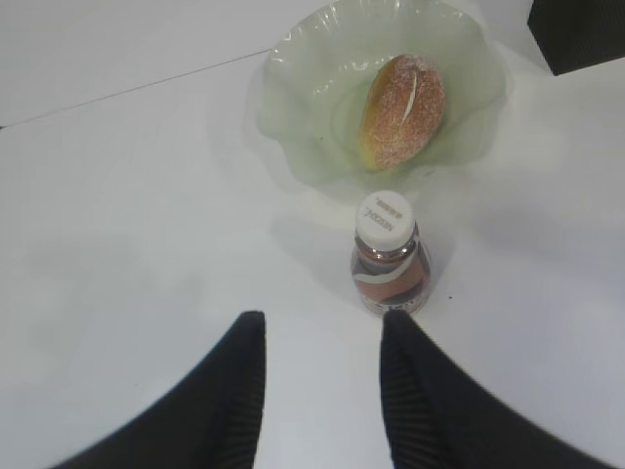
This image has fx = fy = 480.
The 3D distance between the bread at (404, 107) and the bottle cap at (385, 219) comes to 17.7 centimeters.
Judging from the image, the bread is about 9.9 centimeters long.
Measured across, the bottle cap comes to 3.1 centimeters.
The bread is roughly 6.5 centimeters across.
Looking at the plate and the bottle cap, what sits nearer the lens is the bottle cap.
